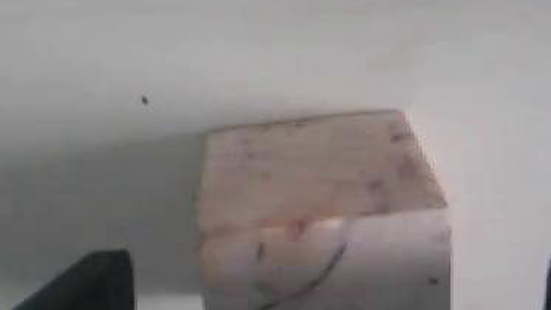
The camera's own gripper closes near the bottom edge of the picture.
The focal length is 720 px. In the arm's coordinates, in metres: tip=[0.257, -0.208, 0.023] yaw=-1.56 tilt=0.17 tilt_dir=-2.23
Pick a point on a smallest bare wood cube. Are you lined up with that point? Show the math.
Smallest bare wood cube: pixel (324, 225)
Where the gripper would land: (350, 308)
Error right in the image ≈ -0.004 m
Error up in the image ≈ 0.018 m
Image right, in the arm's axes = (cos(yaw), sin(yaw)) = (cos(-1.56), sin(-1.56)) = (0.011, -1.000)
Image up, in the arm's axes = (-sin(yaw), cos(yaw)) = (1.000, 0.011)
Move = error right × image right + error up × image up = -0.004 × (0.011, -1.000) + 0.018 × (1.000, 0.011) = (0.018, 0.004) m
New position = tip + move = (0.257, -0.208) + (0.018, 0.004) = (0.275, -0.204) m
Distance to move = √(0.018² + 0.004²) = 0.018 m
Lined up (within 0.02 m)? 0.018 < 0.02, so yes
